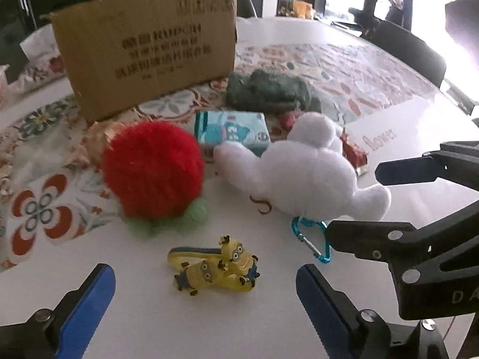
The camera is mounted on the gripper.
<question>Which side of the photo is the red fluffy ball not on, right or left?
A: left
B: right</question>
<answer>B</answer>
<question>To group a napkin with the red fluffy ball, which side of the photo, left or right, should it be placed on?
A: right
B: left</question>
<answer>B</answer>
